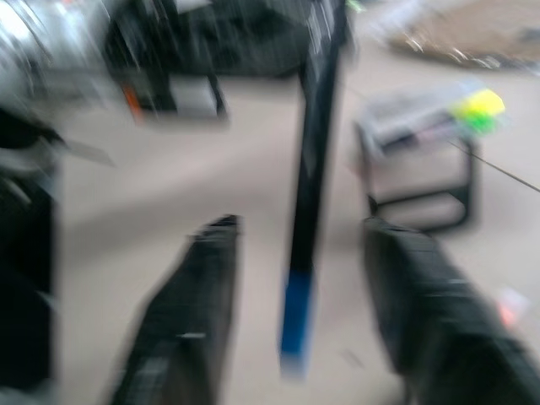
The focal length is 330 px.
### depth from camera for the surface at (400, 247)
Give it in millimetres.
It's roughly 72 millimetres from the lens.

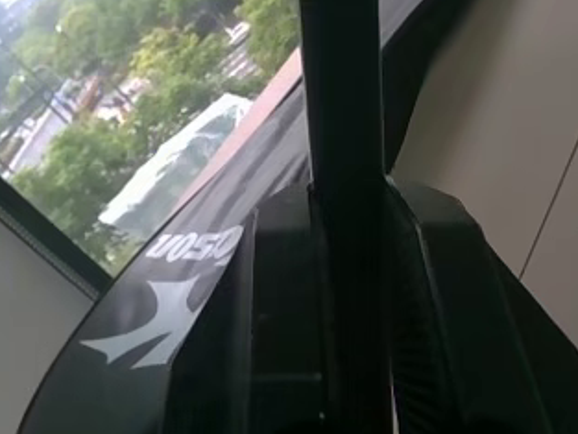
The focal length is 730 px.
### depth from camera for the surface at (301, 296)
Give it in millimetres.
It's roughly 72 millimetres from the lens.

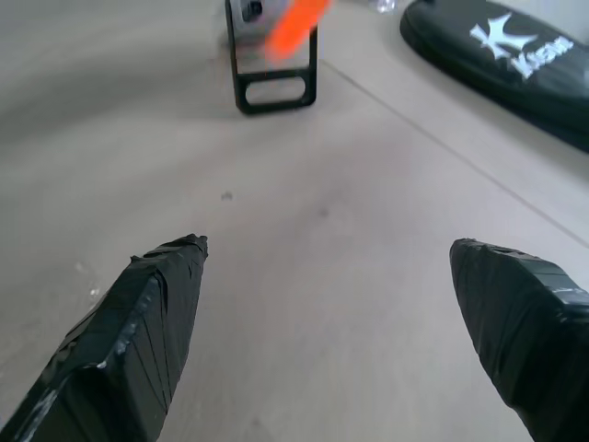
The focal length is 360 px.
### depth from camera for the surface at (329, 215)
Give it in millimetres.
It's roughly 273 millimetres from the lens.

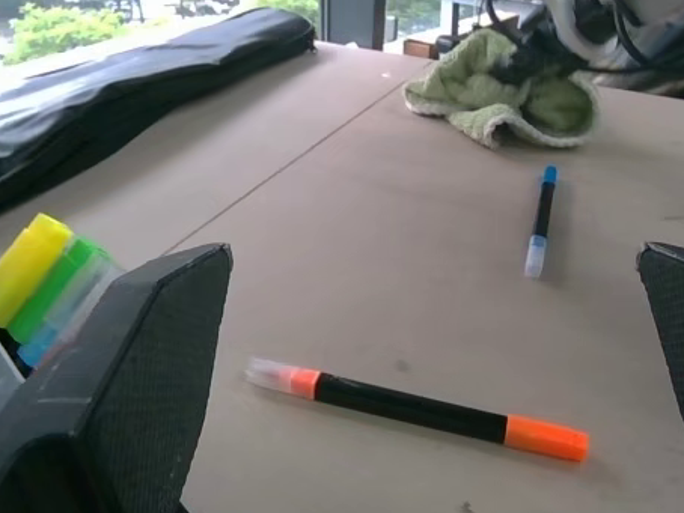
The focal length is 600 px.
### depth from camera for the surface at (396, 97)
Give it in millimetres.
It's roughly 577 millimetres from the lens.

